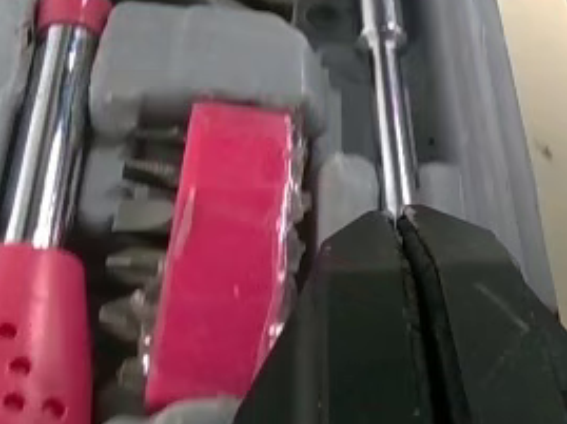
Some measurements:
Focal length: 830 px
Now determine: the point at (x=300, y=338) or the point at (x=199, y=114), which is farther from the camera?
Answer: point at (x=199, y=114)
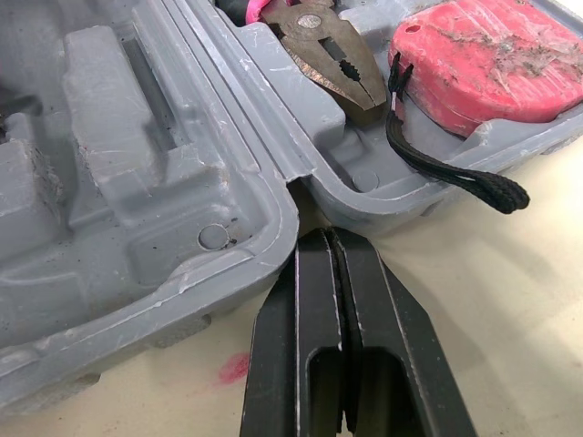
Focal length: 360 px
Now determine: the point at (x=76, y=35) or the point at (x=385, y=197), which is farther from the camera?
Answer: point at (x=76, y=35)
